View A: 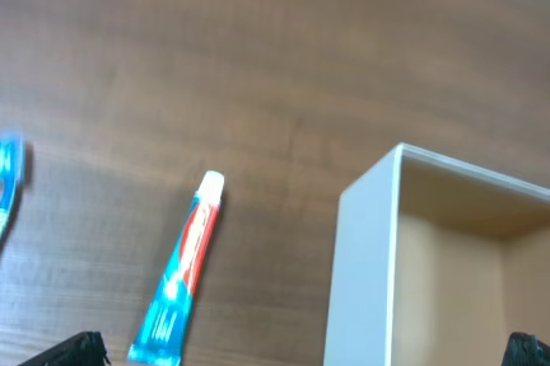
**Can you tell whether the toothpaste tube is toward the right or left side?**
left

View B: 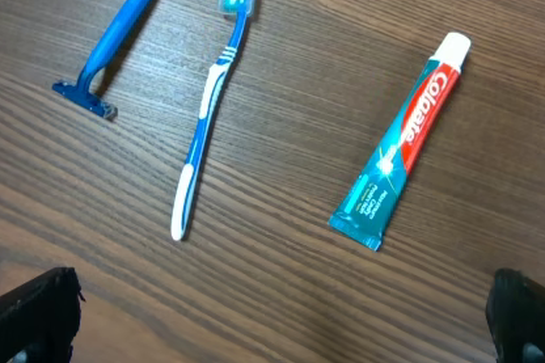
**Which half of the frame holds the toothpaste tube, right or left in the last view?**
right

